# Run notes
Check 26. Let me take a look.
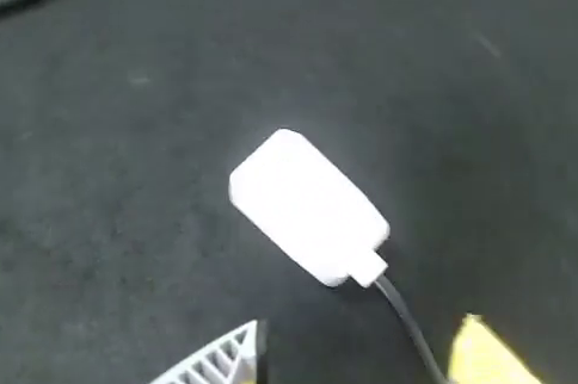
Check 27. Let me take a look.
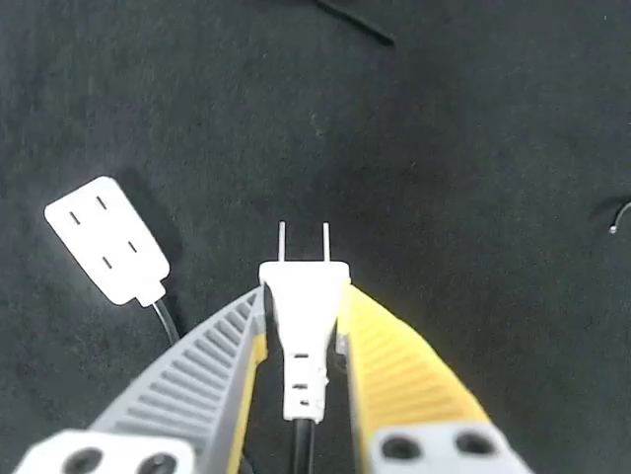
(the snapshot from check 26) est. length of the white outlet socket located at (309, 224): 2.4 inches
